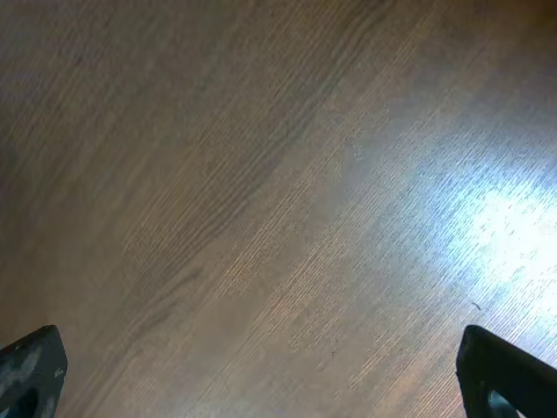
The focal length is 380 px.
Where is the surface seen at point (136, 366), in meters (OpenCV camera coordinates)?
(-0.134, 0.149, 0.350)

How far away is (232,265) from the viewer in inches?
13.30

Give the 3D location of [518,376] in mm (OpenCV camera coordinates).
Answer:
(46, 32, 74)

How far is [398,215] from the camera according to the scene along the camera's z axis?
0.338 m

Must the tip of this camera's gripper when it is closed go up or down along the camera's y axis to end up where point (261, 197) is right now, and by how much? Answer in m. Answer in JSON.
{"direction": "up", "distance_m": 0.044}

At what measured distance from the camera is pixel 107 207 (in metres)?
0.322

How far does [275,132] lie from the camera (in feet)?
1.049

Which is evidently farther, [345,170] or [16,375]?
[345,170]

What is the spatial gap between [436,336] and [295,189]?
0.643ft

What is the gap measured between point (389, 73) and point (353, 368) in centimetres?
27.1

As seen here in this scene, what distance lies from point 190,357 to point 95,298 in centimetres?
10.3

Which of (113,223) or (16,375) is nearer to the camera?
(16,375)

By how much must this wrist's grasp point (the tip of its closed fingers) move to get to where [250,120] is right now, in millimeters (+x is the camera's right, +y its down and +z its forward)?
(-21, -109, 222)

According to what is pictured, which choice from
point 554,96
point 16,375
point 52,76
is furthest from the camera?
point 554,96

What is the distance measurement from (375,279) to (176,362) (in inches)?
7.93

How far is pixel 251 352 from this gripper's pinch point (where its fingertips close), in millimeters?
279

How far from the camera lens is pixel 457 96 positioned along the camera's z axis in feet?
1.058

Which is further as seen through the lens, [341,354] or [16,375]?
[341,354]

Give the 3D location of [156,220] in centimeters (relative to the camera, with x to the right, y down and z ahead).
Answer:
(-10.7, 1.0, 32.7)

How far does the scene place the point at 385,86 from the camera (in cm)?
31.8

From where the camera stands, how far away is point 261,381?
360mm

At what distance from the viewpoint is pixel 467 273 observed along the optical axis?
0.352 m

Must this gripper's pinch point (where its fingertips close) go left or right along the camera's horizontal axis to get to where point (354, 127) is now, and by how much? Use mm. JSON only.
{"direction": "right", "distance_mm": 68}

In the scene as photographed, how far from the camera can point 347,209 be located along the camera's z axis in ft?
1.099

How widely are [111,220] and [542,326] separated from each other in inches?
16.28

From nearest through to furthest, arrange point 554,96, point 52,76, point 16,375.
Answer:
point 16,375 < point 52,76 < point 554,96

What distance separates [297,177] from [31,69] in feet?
0.778
